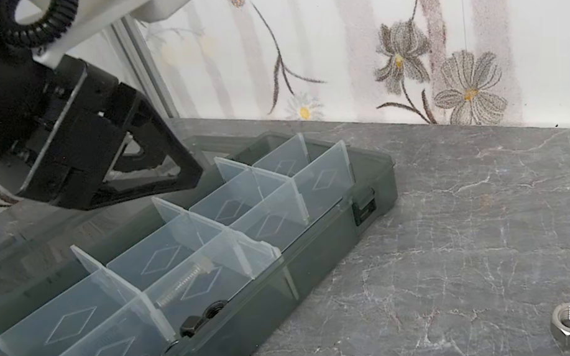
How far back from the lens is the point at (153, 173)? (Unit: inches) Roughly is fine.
13

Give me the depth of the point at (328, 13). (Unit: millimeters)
591

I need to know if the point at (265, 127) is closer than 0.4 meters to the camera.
no

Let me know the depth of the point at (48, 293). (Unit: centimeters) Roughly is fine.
42

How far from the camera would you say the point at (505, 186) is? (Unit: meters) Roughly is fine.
0.39

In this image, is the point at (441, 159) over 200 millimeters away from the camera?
yes

